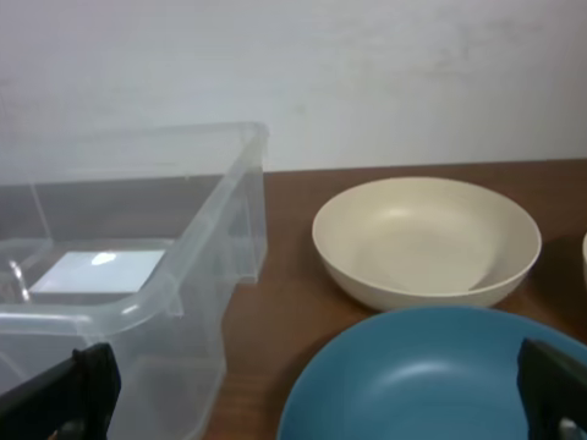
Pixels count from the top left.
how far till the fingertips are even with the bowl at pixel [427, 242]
about 30.1 cm
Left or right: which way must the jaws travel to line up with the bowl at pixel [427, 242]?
right
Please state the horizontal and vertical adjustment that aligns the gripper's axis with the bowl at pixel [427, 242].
right 12.4 cm and down 12.7 cm
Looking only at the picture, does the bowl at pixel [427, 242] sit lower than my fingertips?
no
